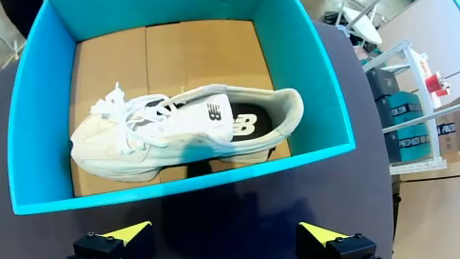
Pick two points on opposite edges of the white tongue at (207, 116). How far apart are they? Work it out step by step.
Real size ≈ 6.1 cm
Opposite edges: (172, 114), (232, 118)
Size in pixels = √((232 - 172)² + (118 - 114)²) = 60 px
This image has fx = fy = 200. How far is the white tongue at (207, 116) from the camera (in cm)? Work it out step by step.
Depth = focal length × real size / size in pixels = 200 × 6.1 / 60 = 20.3 cm
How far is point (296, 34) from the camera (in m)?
0.238
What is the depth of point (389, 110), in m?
1.004
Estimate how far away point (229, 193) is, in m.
0.295
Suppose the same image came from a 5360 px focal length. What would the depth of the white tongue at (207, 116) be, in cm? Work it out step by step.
Depth = focal length × real size / size in pixels = 5360 × 6.1 / 60 = 544.9 cm
